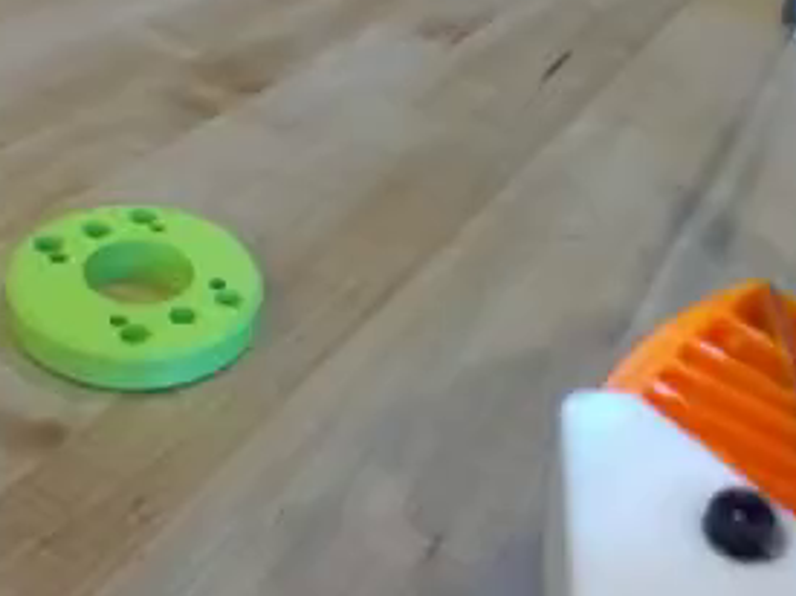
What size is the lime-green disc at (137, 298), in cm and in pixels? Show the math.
Real size ≈ 8.6 cm
Edge pixels: (7, 298), (261, 298)
Apparent size = 261 - 7 = 254 px
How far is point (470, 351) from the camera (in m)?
0.427
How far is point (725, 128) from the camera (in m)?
0.648
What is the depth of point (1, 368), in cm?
36.2
